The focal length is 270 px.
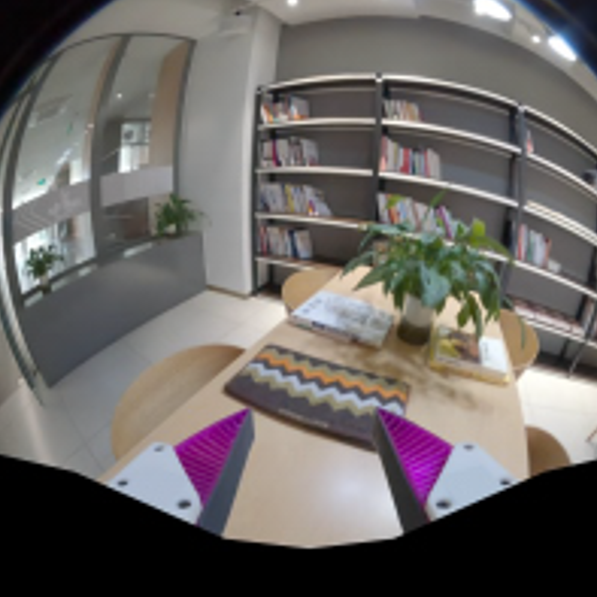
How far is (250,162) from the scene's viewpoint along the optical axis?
203.7 cm

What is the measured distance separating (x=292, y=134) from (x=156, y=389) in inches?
90.39

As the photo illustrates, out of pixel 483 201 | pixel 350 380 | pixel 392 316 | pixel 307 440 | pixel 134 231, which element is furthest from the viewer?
pixel 134 231

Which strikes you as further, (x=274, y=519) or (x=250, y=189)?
(x=250, y=189)

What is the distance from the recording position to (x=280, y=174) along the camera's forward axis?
2.288 metres

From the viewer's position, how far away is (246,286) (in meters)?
2.485

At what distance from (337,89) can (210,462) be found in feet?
8.150

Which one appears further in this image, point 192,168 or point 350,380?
point 192,168

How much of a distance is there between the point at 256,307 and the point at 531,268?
2.319 metres

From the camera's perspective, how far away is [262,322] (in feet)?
7.085

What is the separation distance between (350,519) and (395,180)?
6.955 feet

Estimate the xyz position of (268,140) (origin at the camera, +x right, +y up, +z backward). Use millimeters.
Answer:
(-279, 1390, -2030)

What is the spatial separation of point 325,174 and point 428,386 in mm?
2029

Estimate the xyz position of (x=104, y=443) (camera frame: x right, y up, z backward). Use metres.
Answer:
(-1.065, -0.765, -0.950)

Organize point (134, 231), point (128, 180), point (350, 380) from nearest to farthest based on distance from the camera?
point (350, 380) < point (128, 180) < point (134, 231)

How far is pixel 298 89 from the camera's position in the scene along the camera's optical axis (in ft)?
5.855

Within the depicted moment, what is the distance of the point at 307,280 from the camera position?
115.4 cm

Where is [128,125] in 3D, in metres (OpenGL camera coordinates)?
(-1.652, 1.675, -1.686)

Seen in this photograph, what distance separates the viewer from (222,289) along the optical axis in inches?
104.31

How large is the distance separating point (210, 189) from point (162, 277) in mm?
928

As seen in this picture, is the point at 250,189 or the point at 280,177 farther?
the point at 280,177

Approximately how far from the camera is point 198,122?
6.694 ft

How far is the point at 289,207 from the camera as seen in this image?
7.214ft
